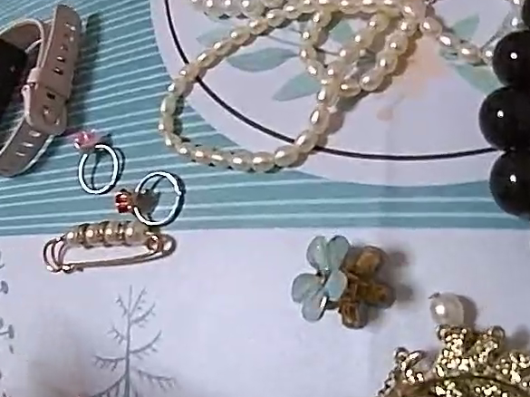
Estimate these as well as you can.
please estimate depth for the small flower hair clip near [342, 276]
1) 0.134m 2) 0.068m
1
